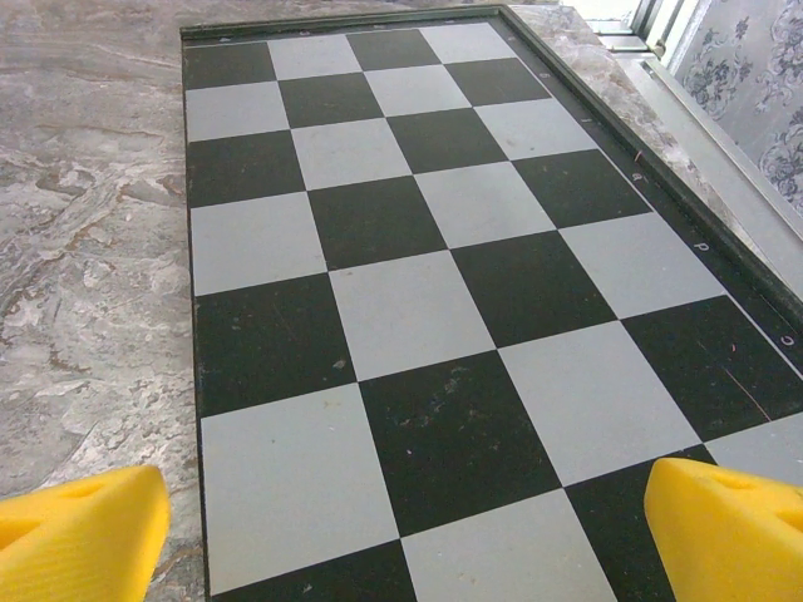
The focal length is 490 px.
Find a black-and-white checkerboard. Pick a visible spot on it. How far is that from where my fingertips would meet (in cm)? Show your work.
Where the fingertips would meet: at (408, 487), depth ≈ 9.3 cm
Black-and-white checkerboard: at (427, 251), depth ≈ 15.9 cm
Forward = object depth − fingertip depth = 15.9 − 9.3 = 6.6 cm
Right of the fingertips ≈ 0.7 cm
Down from the fingertips ≈ -5.2 cm
Total distance = √(forward² + right² + down²) = √(6.6² + 0.7² + (-5.2)²) = 8.4 cm
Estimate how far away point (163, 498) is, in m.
0.094
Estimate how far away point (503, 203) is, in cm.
17.6
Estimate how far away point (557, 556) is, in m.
0.105
